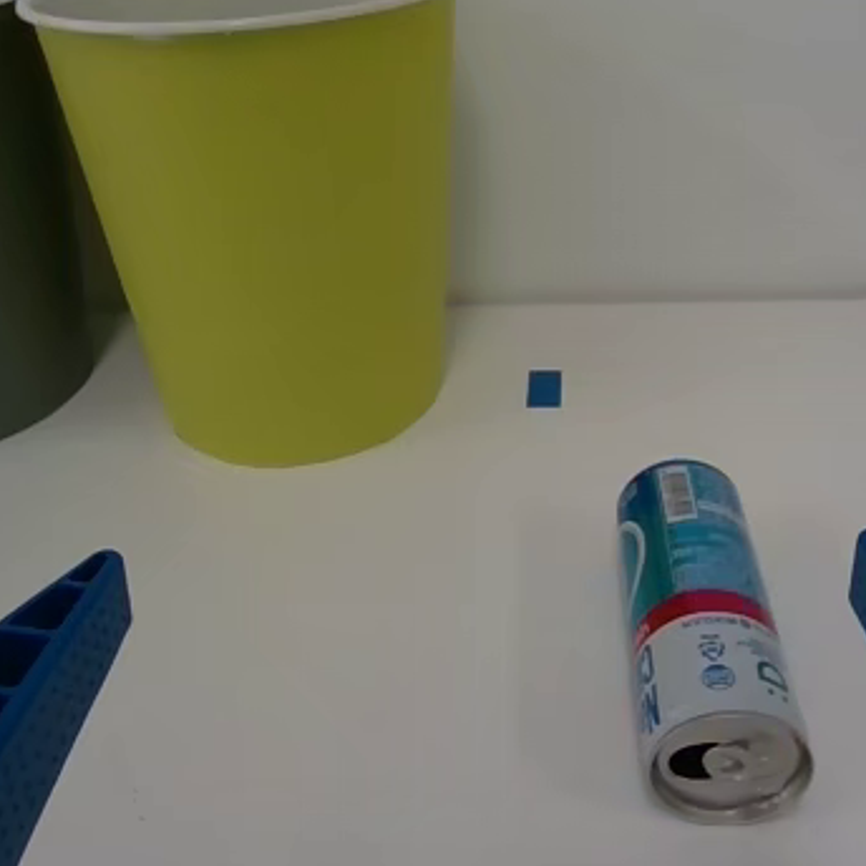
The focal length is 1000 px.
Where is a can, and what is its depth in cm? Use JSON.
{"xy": [716, 711], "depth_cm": 30.0}
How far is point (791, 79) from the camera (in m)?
0.587
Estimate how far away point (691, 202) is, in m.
0.624
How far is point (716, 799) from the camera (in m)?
0.319
